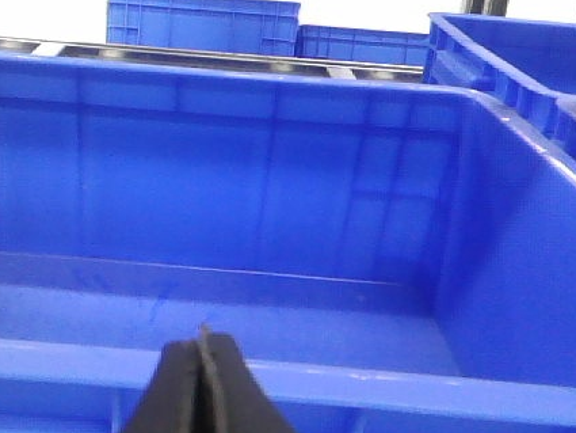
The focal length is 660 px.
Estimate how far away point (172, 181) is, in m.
0.486
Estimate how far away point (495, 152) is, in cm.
40.7
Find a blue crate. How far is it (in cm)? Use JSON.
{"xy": [151, 18], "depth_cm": 138.5}
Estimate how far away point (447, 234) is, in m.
0.467
